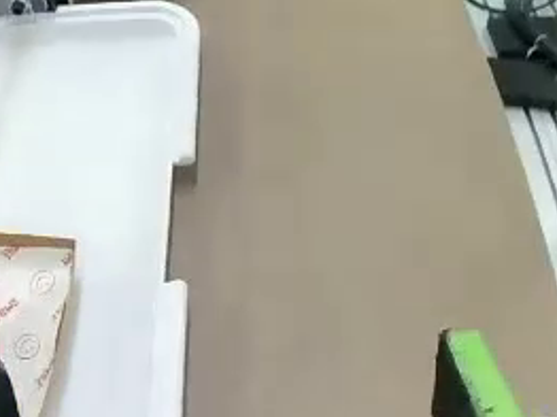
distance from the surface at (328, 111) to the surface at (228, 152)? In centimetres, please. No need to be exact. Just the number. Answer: 9
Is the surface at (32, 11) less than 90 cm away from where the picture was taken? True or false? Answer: True
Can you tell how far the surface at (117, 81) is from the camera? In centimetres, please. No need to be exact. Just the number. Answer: 60
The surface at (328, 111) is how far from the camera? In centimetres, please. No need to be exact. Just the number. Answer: 60
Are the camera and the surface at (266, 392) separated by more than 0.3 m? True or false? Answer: True
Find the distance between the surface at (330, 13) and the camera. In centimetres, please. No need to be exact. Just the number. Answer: 67
